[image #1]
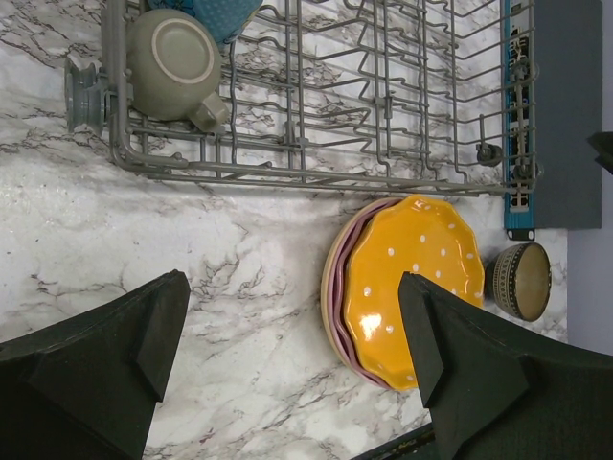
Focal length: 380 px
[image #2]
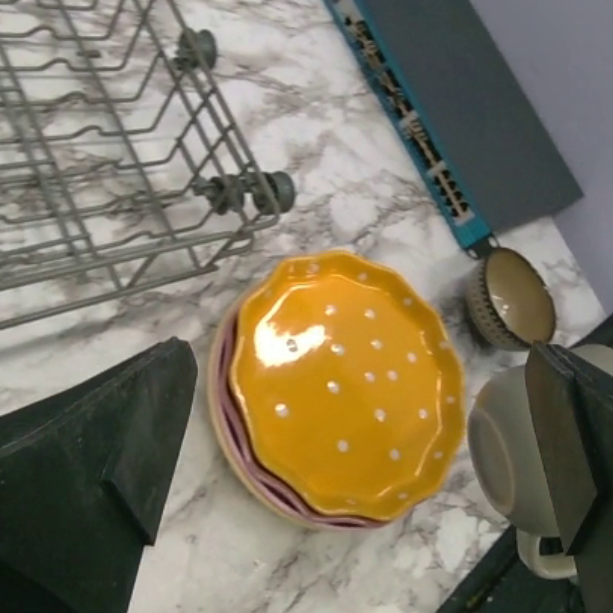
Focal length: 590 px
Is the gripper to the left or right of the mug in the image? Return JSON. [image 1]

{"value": "right"}

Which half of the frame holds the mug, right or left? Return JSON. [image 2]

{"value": "right"}

